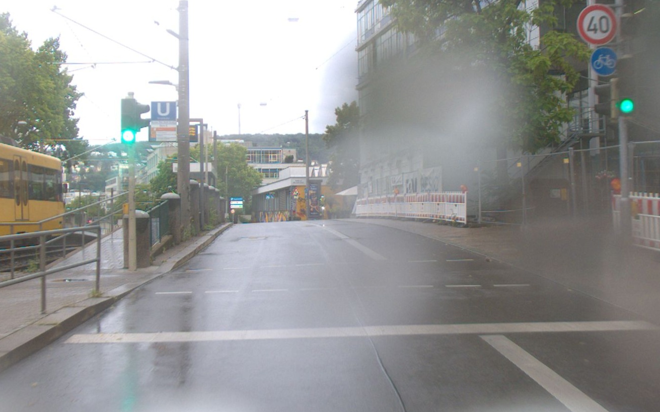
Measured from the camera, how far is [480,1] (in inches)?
1219

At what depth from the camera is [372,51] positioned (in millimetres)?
70763

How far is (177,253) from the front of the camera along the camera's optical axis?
18031 millimetres

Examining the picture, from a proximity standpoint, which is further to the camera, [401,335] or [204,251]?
[204,251]

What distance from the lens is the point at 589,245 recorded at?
17.1 m

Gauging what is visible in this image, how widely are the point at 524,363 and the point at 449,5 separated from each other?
2258 cm

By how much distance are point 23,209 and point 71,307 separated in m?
19.5

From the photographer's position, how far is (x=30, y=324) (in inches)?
330

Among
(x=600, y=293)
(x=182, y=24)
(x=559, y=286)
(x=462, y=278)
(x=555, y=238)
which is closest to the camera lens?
(x=600, y=293)

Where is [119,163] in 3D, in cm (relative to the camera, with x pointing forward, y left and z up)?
(5185, 1344, 262)

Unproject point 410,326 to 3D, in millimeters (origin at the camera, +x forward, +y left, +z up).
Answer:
(8623, -845, -1207)

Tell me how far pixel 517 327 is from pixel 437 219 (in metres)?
21.6

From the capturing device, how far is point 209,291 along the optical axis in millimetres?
11686

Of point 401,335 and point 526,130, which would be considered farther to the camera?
point 526,130

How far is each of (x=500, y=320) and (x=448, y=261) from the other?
608 cm

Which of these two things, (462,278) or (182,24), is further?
(182,24)

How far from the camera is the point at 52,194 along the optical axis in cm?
3171

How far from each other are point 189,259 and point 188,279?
4.39 meters

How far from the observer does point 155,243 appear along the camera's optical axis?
17709 mm

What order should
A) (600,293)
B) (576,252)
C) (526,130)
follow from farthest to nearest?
(526,130)
(576,252)
(600,293)

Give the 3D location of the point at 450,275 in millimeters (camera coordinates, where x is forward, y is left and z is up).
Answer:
(12846, -1893, -1045)

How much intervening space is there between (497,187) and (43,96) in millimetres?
43389

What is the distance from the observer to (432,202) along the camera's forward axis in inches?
1197
